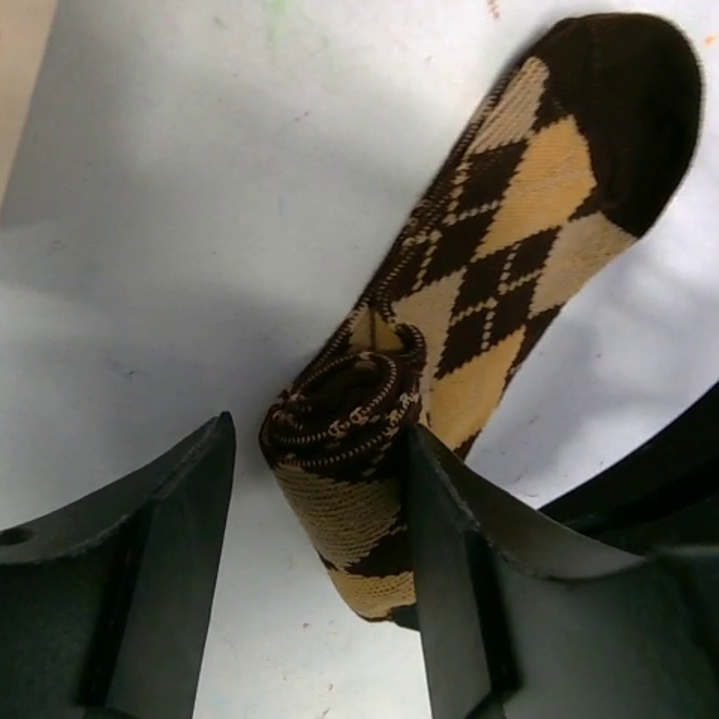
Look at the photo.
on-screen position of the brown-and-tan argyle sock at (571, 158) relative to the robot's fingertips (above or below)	above
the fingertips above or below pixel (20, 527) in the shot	above
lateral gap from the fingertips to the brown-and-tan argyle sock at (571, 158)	right by 0.075 metres
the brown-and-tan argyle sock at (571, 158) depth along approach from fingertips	0.081 metres
